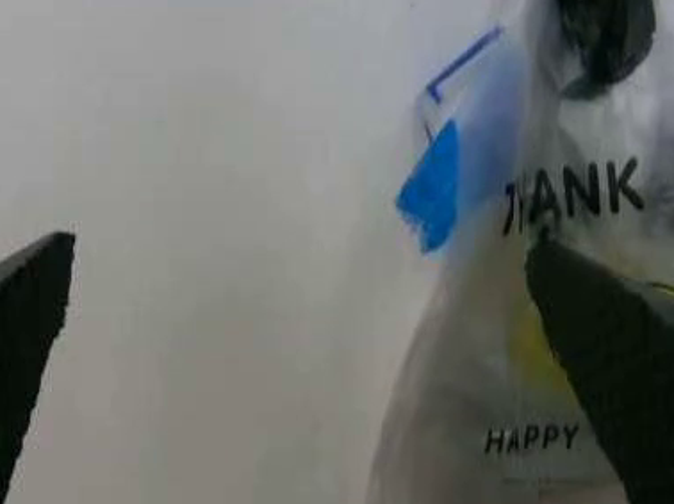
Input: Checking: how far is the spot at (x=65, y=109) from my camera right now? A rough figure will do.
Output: The spot at (x=65, y=109) is at a depth of 45 cm.
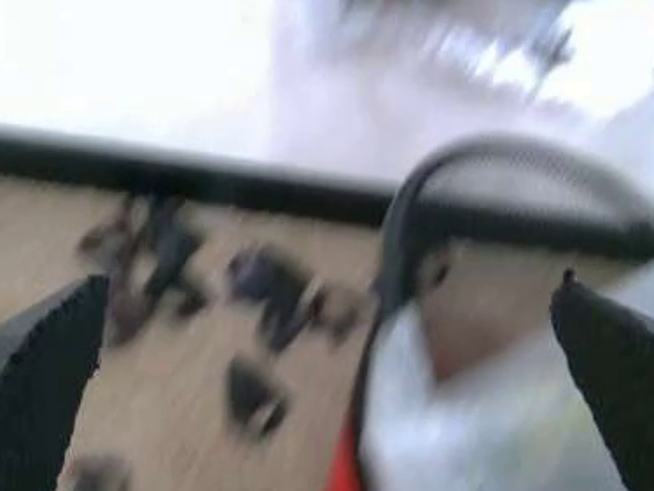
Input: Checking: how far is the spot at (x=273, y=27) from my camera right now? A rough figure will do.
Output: The spot at (x=273, y=27) is at a depth of 51 cm.
